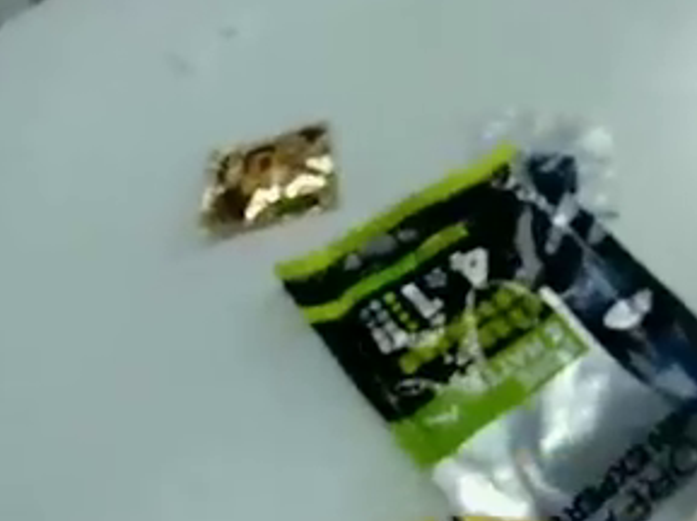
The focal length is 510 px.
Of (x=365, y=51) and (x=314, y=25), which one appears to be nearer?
(x=365, y=51)

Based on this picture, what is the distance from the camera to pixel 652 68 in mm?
255

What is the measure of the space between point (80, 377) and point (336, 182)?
143mm

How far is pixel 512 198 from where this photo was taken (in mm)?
205

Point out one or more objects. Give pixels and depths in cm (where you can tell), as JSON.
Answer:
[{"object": "clear sachet", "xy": [553, 160]}, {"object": "small gold sachet", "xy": [271, 174], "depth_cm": 24.3}, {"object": "round white table", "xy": [54, 406], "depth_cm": 18.8}]

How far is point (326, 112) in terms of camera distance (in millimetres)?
270

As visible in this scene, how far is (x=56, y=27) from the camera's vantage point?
52.2 centimetres

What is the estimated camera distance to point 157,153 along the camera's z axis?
11.00 inches

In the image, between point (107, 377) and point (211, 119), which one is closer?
point (107, 377)

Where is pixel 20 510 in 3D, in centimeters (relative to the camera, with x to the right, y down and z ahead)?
(-14.0, 9.8, 16.1)

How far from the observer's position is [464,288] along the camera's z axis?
182mm

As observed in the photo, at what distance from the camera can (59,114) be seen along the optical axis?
350 millimetres

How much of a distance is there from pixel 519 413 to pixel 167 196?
7.74 inches

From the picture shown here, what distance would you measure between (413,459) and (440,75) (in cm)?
21.1

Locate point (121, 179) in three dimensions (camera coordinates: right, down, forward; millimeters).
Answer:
(-131, -46, 271)

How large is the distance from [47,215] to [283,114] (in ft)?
0.506

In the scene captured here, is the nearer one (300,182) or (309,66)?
(300,182)

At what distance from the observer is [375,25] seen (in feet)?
1.074
